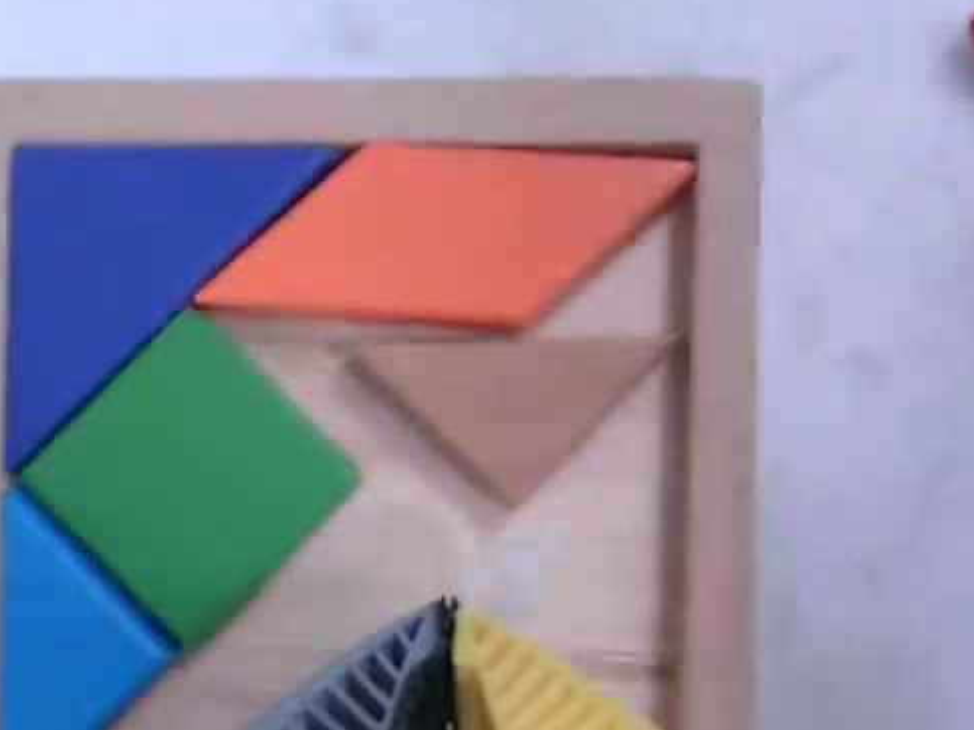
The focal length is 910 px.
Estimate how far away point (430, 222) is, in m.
0.134
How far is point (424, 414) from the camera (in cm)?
13.8
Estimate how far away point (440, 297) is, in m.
0.133
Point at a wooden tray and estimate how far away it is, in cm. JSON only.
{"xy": [620, 567], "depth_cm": 14.0}
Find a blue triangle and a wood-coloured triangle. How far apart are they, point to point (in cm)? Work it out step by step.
Blue triangle: pixel (124, 228), depth ≈ 13.5 cm
Wood-coloured triangle: pixel (509, 406), depth ≈ 13.9 cm
Offset in the image plane ≈ 6.2 cm
Depth offset = 13.9 - 13.5 = 0.4 cm
Straight-line distance = sqrt(offset in the image plane^2 + depth offset^2) = sqrt(6.2^2 + 0.4^2) = 6.2 cm
